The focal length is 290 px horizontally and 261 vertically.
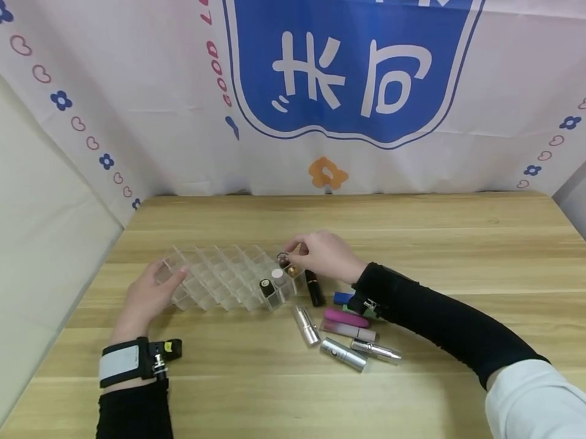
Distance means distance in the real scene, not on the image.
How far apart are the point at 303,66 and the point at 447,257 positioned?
467 millimetres

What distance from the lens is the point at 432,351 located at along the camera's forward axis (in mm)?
448

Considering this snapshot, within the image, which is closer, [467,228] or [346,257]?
[346,257]

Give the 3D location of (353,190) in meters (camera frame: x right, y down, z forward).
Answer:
(0.148, -0.078, 0.706)

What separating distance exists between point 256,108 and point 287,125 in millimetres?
64

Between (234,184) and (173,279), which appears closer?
(173,279)

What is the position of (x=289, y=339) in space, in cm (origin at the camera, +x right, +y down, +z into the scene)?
(-0.4, 22.1, 49.0)

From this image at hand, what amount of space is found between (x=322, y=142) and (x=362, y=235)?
22.8 centimetres

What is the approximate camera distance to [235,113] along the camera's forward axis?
1.882ft

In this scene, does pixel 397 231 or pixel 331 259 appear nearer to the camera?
pixel 331 259

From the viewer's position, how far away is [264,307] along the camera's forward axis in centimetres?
52.8

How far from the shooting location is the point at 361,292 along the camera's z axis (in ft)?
1.343

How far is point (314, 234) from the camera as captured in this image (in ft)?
1.510

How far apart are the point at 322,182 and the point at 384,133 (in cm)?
20.1

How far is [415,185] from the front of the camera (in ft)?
2.206

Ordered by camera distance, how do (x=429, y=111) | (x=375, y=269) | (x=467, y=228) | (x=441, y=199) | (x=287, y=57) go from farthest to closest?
1. (x=441, y=199)
2. (x=467, y=228)
3. (x=429, y=111)
4. (x=287, y=57)
5. (x=375, y=269)

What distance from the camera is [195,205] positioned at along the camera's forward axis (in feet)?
2.355

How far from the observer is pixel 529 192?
67.0 centimetres

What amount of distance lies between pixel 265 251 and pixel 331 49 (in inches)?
14.79

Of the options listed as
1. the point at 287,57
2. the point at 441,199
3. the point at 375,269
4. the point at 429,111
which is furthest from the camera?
the point at 441,199

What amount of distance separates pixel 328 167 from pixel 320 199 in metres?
0.090

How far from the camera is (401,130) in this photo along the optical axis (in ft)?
1.815

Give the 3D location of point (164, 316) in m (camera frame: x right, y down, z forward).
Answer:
(-0.221, 0.188, 0.550)
